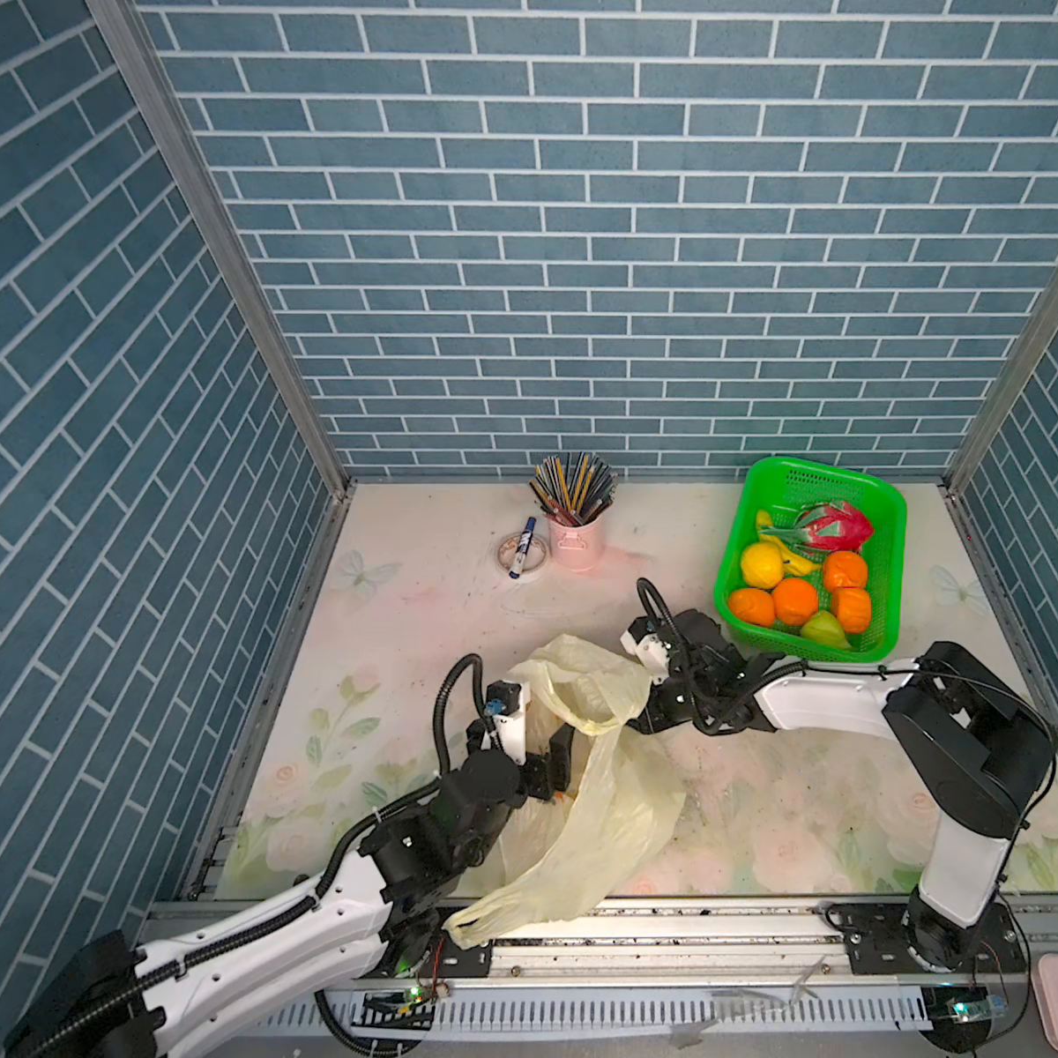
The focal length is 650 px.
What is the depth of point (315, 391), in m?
1.112
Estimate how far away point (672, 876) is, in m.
0.803
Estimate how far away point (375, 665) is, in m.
0.987
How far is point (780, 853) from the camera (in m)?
0.820
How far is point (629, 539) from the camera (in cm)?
115.0
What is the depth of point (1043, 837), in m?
0.836
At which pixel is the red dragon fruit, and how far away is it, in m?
(828, 526), 1.068 m
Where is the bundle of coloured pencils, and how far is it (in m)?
(575, 490), 1.056 m
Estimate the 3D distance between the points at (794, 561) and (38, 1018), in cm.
97.5
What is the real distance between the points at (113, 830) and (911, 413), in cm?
128.3
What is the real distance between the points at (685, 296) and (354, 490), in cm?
70.4
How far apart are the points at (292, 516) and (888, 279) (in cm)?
104.0
